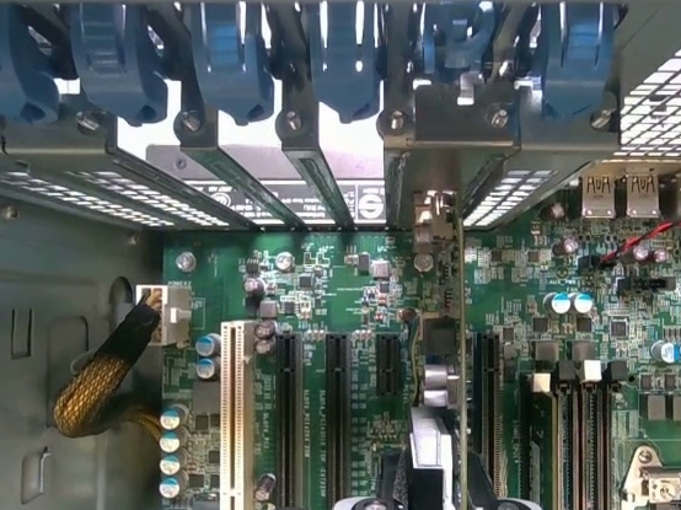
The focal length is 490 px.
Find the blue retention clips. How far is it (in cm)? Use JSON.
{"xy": [344, 58], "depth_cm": 8.2}
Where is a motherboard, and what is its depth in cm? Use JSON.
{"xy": [357, 282], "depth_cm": 20.6}
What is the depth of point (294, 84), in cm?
9.5
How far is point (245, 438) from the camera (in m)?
0.19
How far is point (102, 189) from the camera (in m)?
0.13
